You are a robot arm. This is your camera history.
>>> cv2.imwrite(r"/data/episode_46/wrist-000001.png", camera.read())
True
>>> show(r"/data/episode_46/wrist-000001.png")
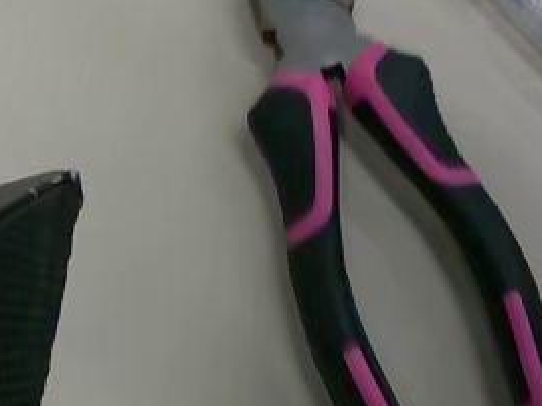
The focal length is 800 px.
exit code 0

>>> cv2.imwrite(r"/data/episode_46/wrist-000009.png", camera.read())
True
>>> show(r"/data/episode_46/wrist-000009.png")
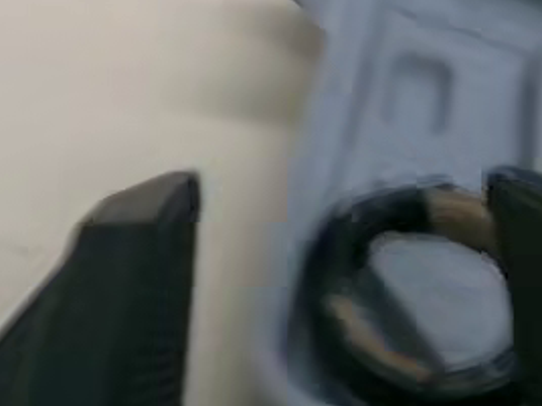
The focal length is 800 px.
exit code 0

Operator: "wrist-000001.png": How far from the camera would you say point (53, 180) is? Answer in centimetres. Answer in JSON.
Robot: {"result_cm": 9.5}
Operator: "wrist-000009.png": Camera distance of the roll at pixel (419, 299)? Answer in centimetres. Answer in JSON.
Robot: {"result_cm": 12.9}
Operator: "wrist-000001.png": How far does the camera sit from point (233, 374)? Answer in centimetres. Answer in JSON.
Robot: {"result_cm": 18.7}
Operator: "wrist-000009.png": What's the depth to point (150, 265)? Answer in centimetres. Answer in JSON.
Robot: {"result_cm": 7.4}
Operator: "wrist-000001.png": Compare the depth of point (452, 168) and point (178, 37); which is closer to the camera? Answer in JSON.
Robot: {"result": "point (452, 168)"}
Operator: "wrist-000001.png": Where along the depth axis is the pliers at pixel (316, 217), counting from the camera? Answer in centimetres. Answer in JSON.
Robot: {"result_cm": 18.4}
